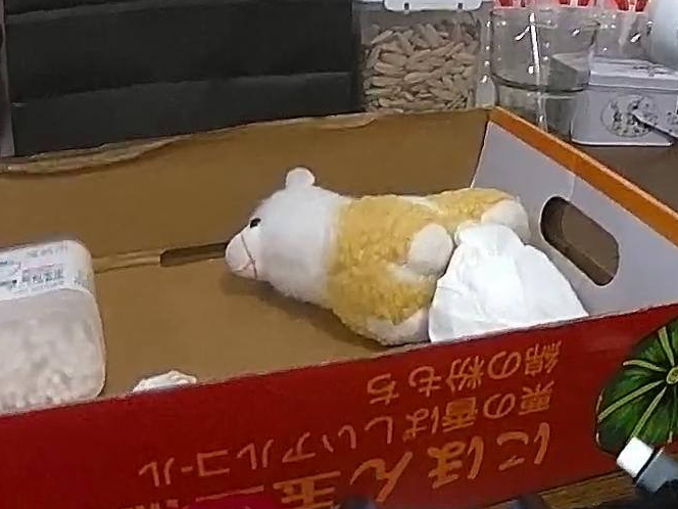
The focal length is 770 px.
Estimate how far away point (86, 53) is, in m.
0.471
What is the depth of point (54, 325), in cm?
26.6
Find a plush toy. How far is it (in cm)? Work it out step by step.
Location: (370, 259)
Edges: (366, 335), (382, 195)
Apparent size = sqrt((382 - 366)^2 + (335 - 195)^2) = 141 px
True size ≈ 5.9 cm
Depth = focal length * true size / apparent size = 770 * 5.9 / 141 = 32.2 cm
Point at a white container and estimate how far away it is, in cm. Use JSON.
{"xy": [23, 323], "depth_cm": 26.1}
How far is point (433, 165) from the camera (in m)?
0.429
